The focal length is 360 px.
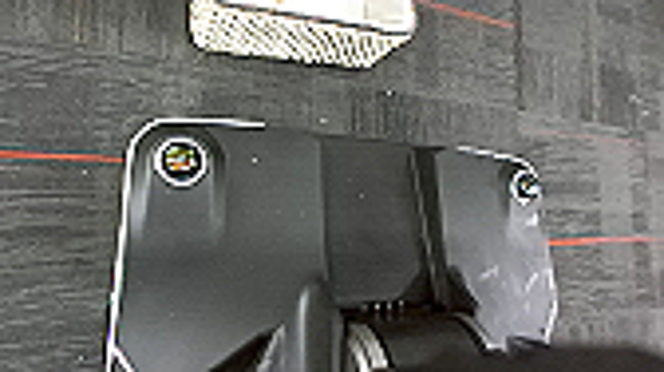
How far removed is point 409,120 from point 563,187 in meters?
0.576

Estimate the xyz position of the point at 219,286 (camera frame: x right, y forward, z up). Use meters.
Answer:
(-0.122, 0.399, -0.102)

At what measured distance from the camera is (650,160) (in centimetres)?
126.1

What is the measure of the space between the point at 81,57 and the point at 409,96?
2.214 ft

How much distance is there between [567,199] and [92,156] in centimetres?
122.6

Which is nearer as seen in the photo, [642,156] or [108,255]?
[108,255]

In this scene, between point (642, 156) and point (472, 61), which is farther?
point (642, 156)

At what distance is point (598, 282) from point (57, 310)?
139.7 centimetres

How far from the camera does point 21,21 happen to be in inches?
22.34

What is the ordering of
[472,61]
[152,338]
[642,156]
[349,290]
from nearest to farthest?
[152,338], [349,290], [472,61], [642,156]

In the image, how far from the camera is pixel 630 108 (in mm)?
1232

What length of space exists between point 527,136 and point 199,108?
2.932 feet

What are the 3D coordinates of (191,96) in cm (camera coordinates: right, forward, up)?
(-25.6, 66.8, 18.7)

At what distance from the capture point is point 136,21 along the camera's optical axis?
635mm

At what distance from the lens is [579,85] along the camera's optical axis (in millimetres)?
1128

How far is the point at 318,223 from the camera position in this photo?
46.0 cm

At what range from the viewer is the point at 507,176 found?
60.2 cm

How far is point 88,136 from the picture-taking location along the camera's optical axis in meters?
0.596

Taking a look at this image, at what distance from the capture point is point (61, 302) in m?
0.568

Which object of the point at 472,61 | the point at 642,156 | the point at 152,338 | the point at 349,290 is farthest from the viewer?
the point at 642,156

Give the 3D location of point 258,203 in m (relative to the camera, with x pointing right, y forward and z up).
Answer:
(-0.084, 0.433, -0.010)

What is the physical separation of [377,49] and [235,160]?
1.452 ft
